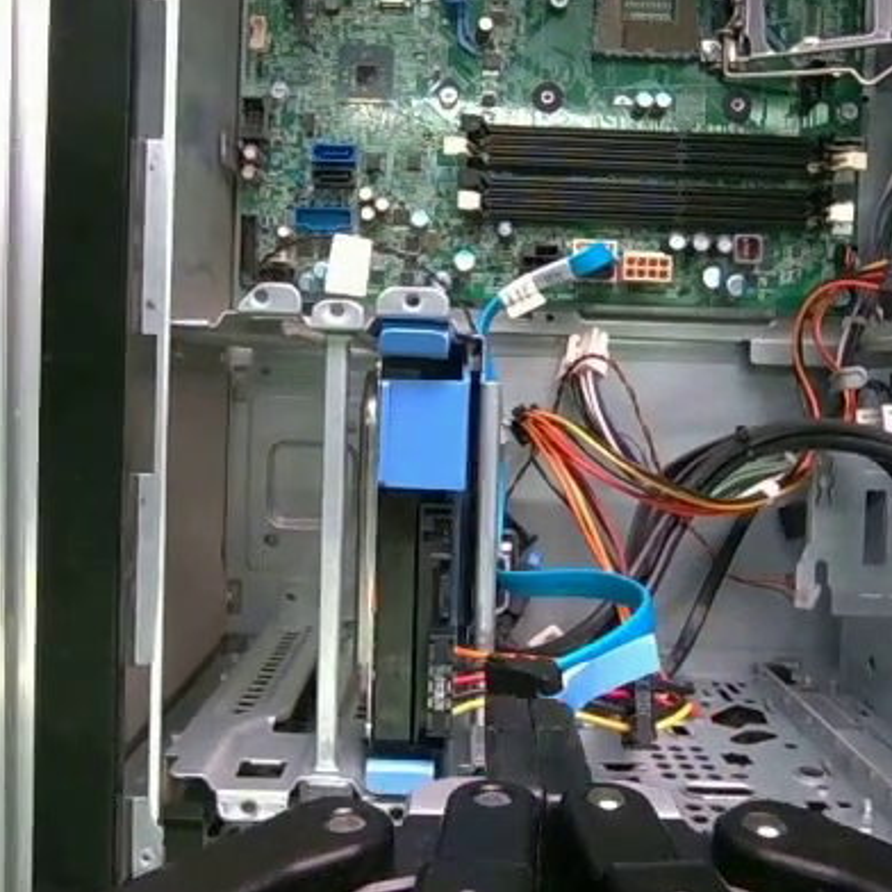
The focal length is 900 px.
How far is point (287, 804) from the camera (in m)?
0.219
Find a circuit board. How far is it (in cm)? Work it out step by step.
Pixel: (572, 23)
Opposite edges: (245, 65), (852, 80)
Span in pixels = √((852 - 245)² + (80 - 65)²) = 607 px
True span ≈ 24.0 cm
Distance = focal length × true span / span in pixels = 900 × 24.0 / 607 = 35.6 cm
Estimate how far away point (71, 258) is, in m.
0.200
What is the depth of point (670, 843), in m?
0.104
